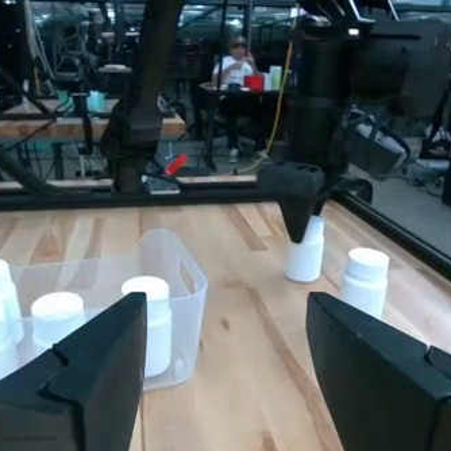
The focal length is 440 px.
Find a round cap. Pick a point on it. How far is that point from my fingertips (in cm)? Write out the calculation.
Where the fingertips would meet: at (236, 318), depth ≈ 10.9 cm
Round cap: at (366, 261), depth ≈ 39.5 cm
Forward = object depth - fingertip depth = 39.5 - 10.9 = 28.6 cm
Right of the fingertips ≈ 14.6 cm
Down from the fingertips ≈ -0.2 cm
Total distance = sqrt(forward^2 + right^2 + down^2) = sqrt(28.6^2 + 14.6^2 + (-0.2)^2) = 32.1 cm
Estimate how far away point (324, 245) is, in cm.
61.5
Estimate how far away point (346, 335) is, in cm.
8.5
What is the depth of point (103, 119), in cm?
165.9
